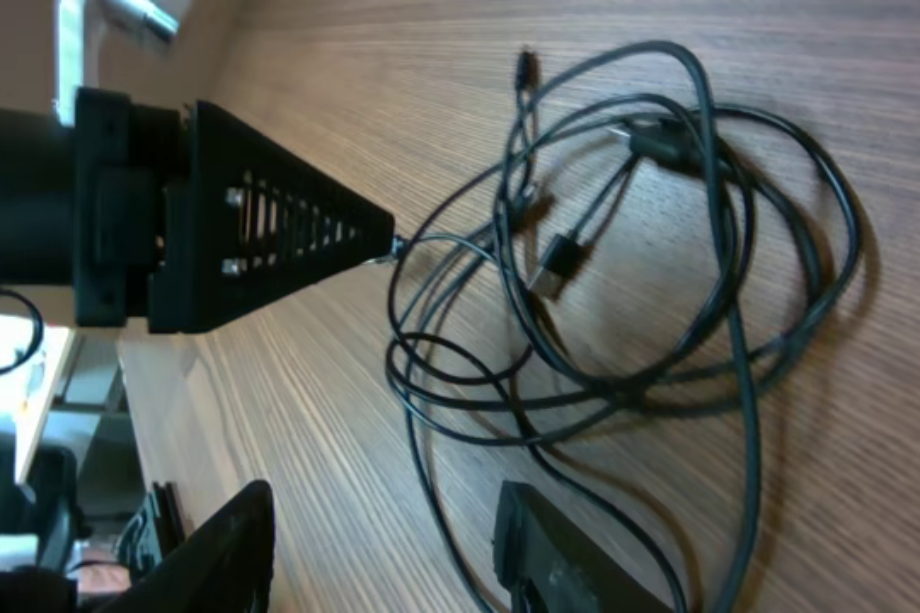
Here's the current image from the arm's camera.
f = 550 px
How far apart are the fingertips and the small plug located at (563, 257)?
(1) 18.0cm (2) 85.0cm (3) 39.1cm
1
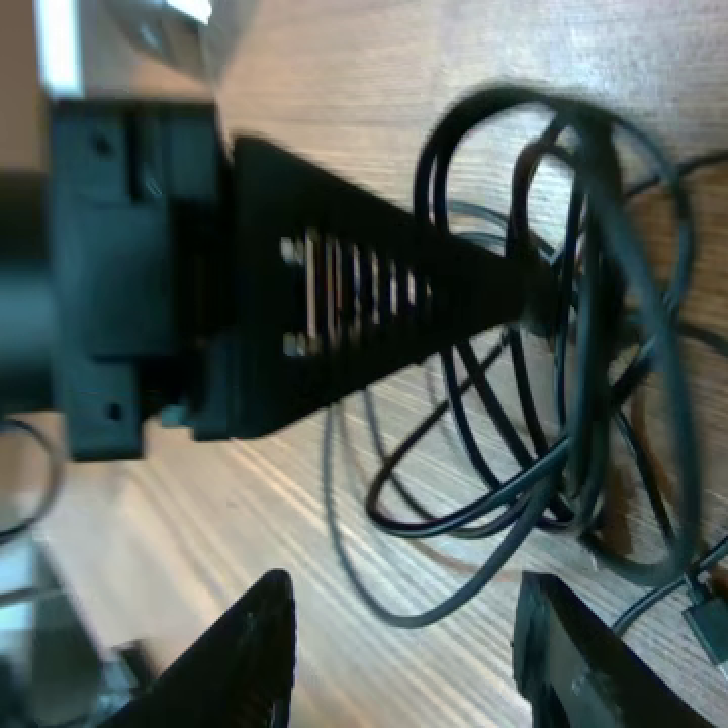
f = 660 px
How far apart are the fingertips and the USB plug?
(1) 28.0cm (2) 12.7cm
2
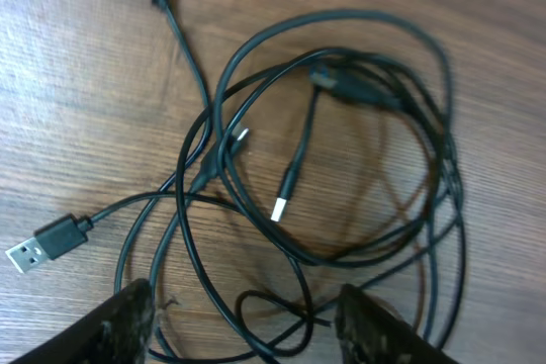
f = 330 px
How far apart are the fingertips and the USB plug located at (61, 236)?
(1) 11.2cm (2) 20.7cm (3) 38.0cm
1
